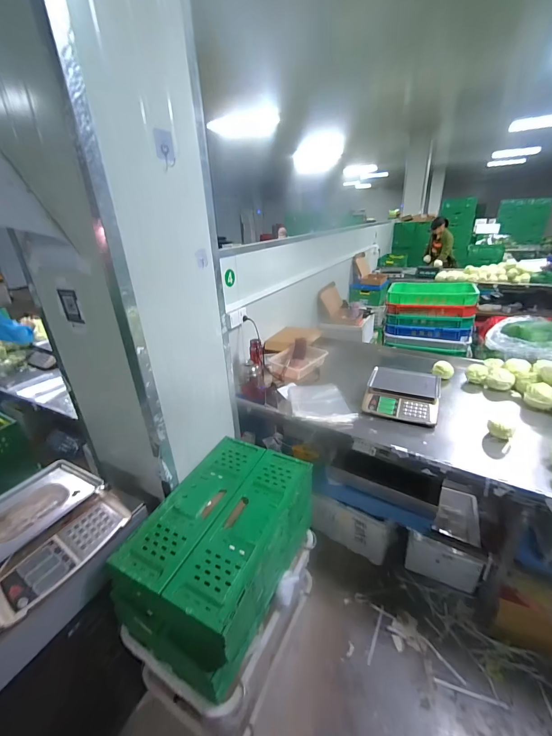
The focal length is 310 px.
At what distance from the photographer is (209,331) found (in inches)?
45.53

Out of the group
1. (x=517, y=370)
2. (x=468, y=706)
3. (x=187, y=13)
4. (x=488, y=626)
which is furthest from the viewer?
(x=517, y=370)

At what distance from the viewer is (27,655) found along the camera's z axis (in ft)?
2.65

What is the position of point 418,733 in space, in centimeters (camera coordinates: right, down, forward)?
(52.8, 135.1, 115.4)

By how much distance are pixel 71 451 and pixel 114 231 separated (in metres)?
1.74

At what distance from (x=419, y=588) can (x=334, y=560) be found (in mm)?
428

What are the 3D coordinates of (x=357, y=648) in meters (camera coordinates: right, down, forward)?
(0.363, 1.252, 1.390)

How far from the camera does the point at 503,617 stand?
1327mm

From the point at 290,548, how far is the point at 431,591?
37.08 inches

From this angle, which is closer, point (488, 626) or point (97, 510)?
point (97, 510)

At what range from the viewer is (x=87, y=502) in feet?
3.11

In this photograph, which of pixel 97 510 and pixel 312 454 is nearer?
pixel 97 510

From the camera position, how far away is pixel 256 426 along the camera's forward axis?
1.85 meters

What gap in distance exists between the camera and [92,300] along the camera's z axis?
0.88 metres

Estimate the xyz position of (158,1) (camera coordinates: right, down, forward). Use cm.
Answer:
(-28.3, -88.4, 75.1)

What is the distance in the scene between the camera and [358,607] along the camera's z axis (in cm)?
150.5

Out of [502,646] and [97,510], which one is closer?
[97,510]

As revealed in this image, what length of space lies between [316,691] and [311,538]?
24.52 inches

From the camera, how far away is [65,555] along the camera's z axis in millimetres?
843

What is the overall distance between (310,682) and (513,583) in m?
0.93

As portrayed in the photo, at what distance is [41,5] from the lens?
56.7 cm

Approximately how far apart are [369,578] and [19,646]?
1.49 meters

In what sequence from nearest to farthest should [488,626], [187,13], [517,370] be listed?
[187,13]
[488,626]
[517,370]
